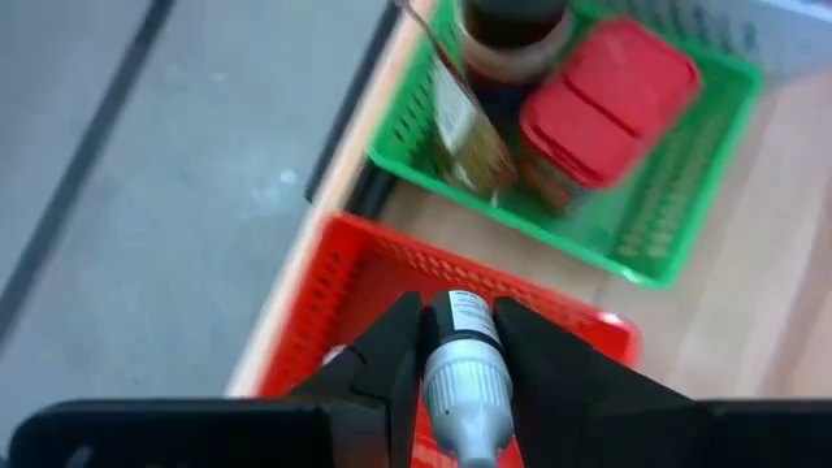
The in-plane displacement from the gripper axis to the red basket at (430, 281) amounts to 0.4 centimeters to the left and 5.2 centimeters down.
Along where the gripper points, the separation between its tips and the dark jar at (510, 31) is 7.6 centimeters.
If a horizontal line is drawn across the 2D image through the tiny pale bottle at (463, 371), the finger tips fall above it.
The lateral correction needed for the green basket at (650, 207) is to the right.
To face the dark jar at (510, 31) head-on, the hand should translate 2.3 centimeters to the right and 7.4 centimeters up.
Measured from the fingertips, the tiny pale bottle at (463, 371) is 3.3 centimeters away.
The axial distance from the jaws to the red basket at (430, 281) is 12.6 centimeters.
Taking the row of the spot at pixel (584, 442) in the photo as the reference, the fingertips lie above it.
